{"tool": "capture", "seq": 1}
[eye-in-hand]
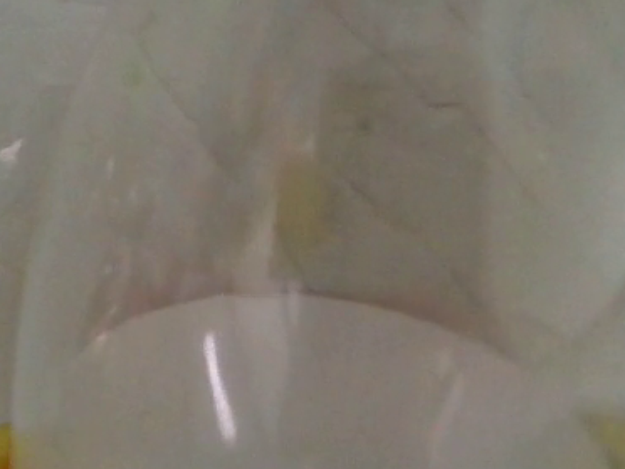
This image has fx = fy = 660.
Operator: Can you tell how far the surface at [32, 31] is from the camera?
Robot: Roughly 7.6 cm from the viewpoint.
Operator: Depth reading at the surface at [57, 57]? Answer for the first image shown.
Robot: 7.7 cm, roughly.
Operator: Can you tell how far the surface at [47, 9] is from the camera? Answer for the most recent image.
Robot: About 7.5 cm.
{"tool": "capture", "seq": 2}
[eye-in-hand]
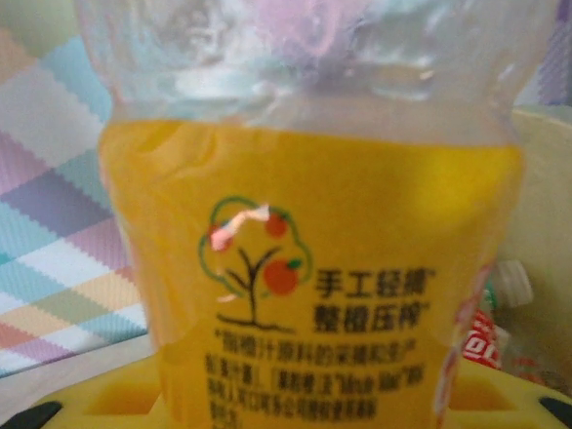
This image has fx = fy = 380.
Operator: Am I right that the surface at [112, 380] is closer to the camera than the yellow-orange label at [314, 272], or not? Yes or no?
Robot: no
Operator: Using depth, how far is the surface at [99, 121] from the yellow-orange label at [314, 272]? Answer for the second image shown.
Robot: It comes to 38.4 cm.
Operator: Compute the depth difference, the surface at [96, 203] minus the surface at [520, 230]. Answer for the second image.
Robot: 14.4 cm behind.
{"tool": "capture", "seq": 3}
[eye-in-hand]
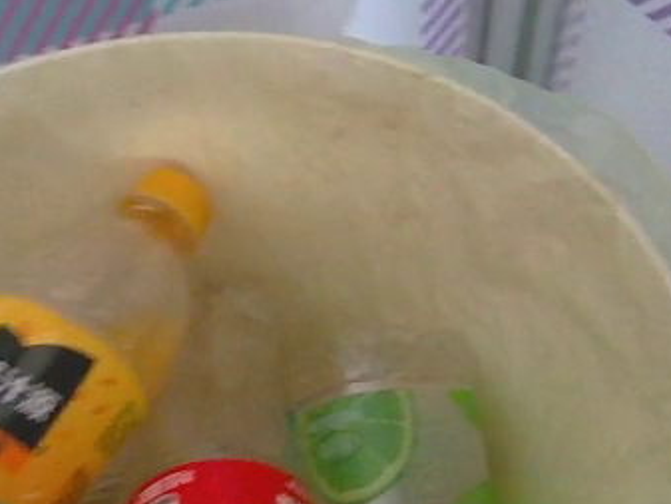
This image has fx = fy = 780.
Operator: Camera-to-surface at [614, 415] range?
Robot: Roughly 19.5 cm.
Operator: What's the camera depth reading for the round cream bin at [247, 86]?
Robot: Roughly 25.6 cm.
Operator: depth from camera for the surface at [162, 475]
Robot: I'd say 22.2 cm.
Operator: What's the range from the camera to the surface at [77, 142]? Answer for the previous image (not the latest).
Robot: Its depth is about 37.9 cm.
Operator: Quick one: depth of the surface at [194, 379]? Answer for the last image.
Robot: 28.6 cm.
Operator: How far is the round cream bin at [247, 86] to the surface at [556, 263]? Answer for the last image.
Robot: ~11.3 cm
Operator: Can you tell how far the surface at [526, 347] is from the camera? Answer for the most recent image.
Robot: I'd estimate 23.6 cm.
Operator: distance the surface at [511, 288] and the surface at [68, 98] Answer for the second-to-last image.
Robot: Just about 42.3 cm.
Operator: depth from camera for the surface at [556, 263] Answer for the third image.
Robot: The surface at [556, 263] sits about 21.3 cm away.
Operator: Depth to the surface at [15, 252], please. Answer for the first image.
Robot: Looks like 8.9 cm.
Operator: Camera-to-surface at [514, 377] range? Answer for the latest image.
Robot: Looks like 24.5 cm.
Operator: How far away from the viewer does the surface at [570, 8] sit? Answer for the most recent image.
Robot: It's 37.6 cm away.
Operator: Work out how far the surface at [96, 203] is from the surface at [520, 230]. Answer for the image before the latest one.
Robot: About 43.0 cm apart.
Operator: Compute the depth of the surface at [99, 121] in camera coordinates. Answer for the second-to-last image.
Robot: The camera is 36.2 cm from the surface at [99, 121].
